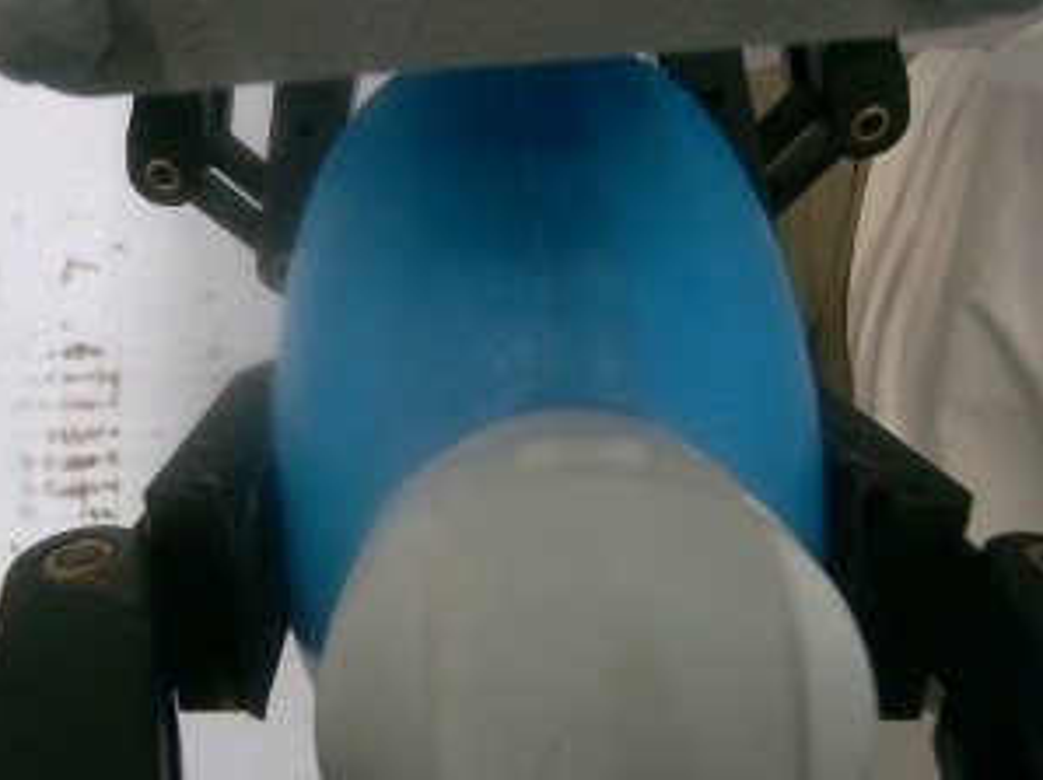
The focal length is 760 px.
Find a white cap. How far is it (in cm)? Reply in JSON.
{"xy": [596, 617], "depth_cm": 5.2}
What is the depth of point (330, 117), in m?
0.121
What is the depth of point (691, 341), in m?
0.069
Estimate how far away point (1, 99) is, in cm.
30.1
